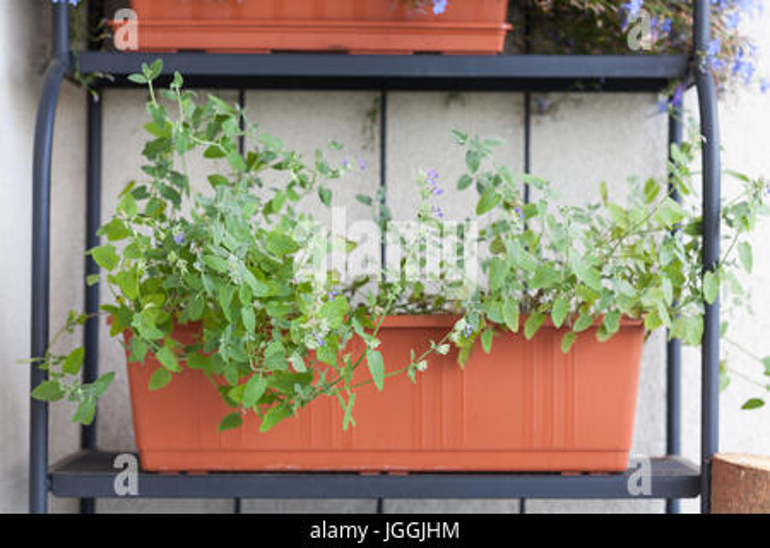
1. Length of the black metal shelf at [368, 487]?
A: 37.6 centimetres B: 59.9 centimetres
B
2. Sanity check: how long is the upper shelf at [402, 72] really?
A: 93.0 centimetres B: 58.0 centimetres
B
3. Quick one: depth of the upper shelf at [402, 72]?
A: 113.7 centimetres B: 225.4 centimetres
A
